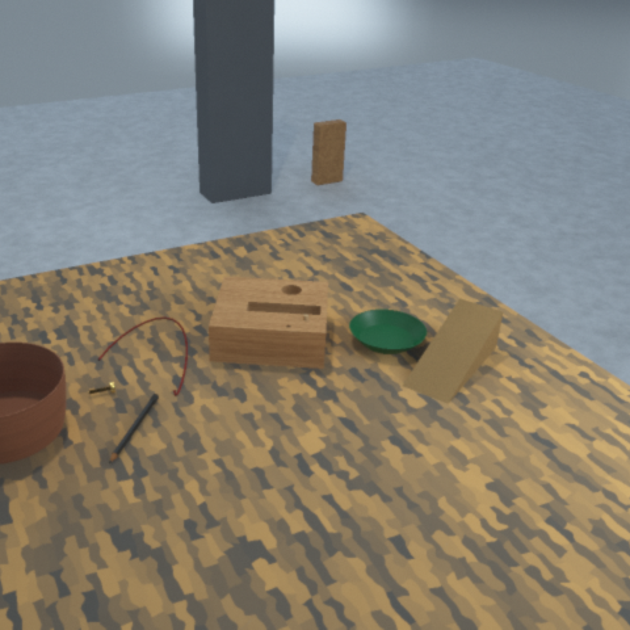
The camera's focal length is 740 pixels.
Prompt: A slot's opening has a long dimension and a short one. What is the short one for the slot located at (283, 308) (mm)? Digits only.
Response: 27

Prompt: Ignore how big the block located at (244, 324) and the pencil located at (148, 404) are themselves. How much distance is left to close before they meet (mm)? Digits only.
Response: 110

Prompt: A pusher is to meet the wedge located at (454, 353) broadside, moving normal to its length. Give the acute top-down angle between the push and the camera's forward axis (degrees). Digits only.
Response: 57

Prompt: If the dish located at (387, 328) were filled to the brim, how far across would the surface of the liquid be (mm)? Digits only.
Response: 112

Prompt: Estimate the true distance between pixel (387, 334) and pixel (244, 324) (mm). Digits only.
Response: 231

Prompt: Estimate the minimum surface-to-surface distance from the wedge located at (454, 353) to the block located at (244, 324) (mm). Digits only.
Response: 112

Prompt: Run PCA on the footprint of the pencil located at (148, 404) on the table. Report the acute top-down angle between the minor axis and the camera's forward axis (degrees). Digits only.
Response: 77

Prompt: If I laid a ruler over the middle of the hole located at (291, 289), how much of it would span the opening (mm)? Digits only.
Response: 32

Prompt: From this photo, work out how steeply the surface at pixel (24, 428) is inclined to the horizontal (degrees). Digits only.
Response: 85

